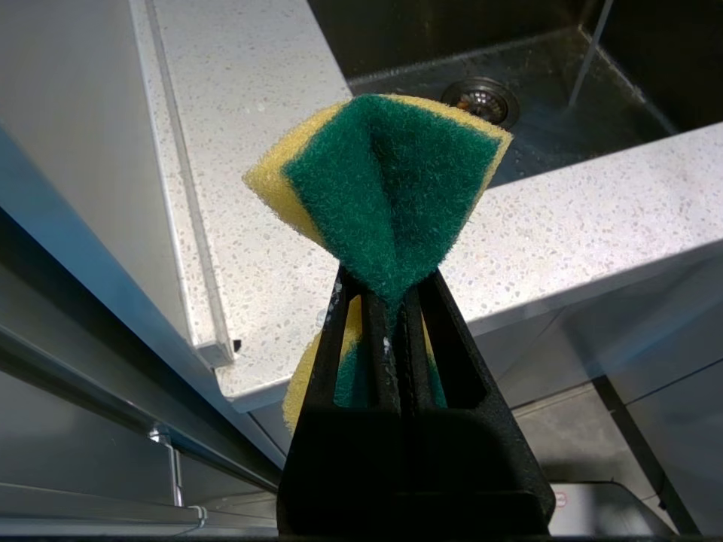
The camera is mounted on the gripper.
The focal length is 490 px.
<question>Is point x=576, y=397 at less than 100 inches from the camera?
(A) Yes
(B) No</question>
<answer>A</answer>
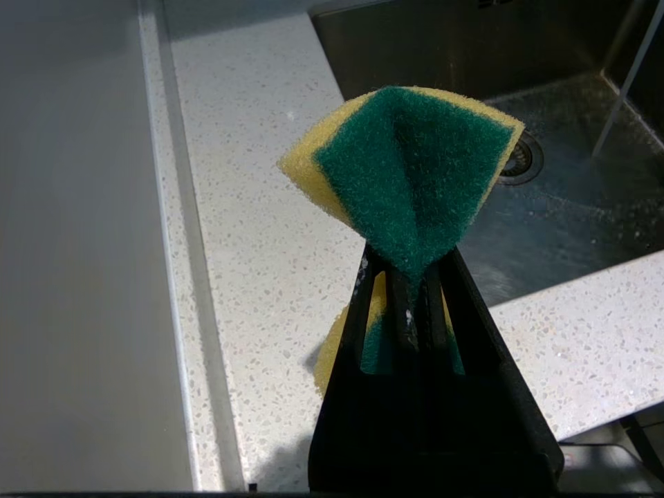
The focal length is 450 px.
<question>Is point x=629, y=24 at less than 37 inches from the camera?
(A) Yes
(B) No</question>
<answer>A</answer>
